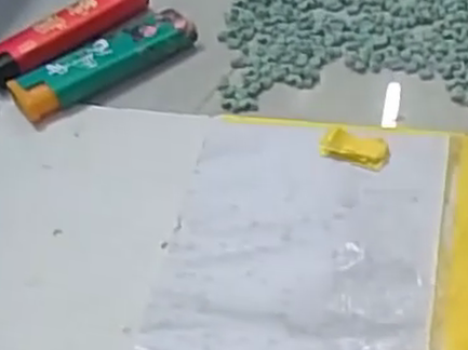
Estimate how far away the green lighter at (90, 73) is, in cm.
33.3
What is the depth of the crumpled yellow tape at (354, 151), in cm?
28.8
